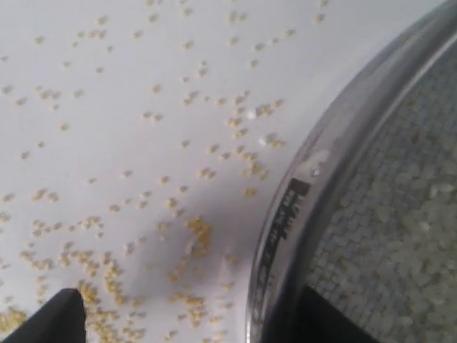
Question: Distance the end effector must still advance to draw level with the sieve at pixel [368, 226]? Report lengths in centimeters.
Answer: 1.6 cm more.

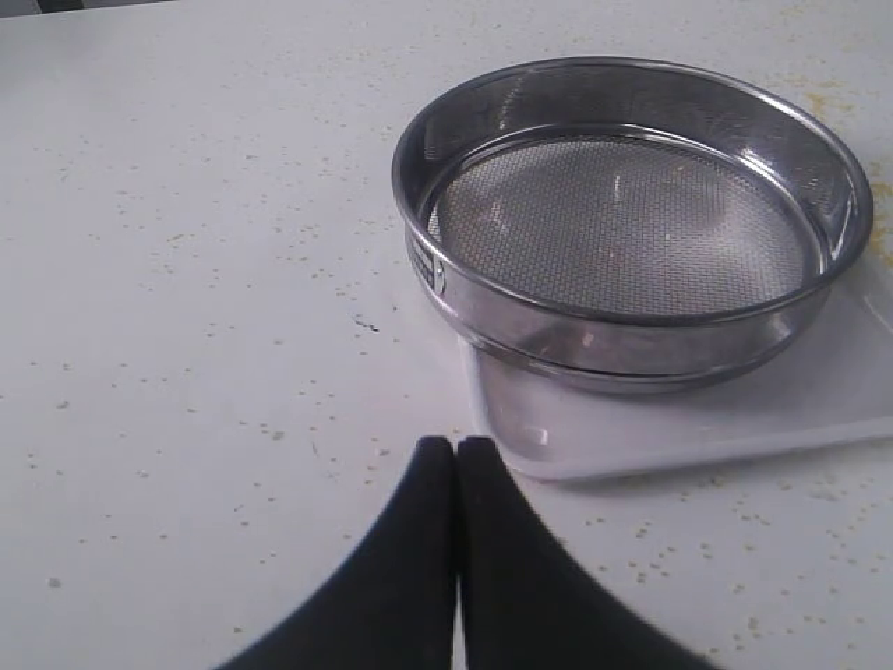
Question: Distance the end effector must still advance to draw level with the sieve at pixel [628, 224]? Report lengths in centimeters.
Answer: 24.2 cm more.

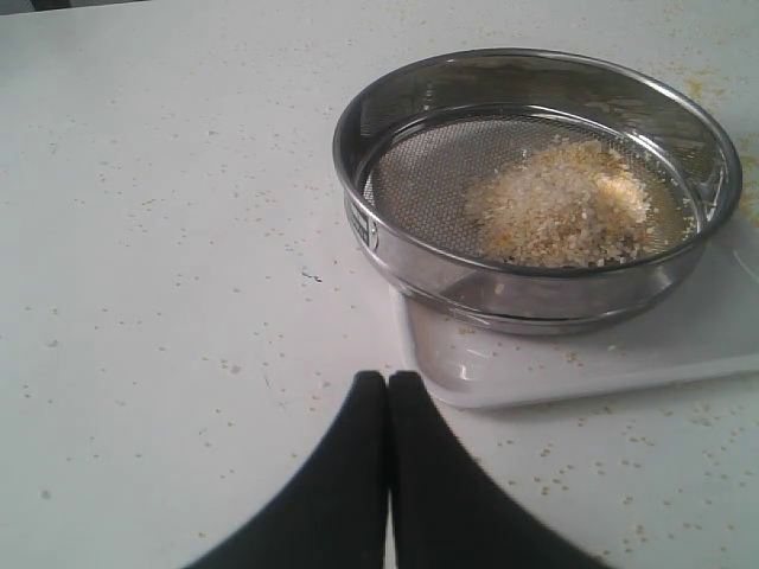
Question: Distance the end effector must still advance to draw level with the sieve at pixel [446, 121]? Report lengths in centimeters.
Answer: 30.4 cm more.

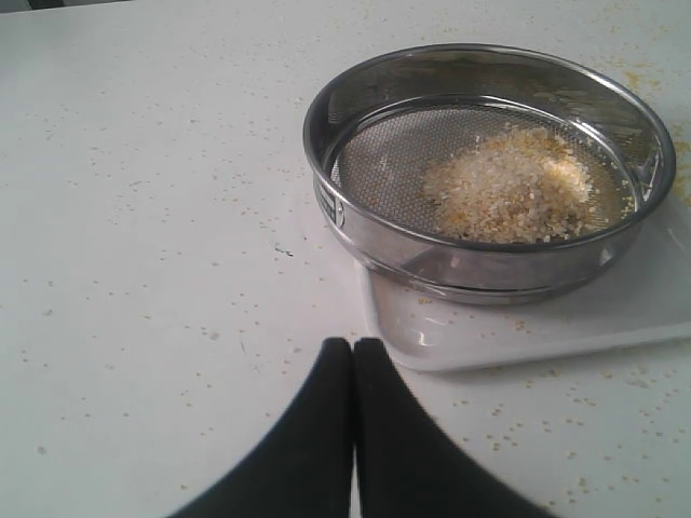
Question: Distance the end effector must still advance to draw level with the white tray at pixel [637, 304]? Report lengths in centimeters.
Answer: 15.2 cm more.

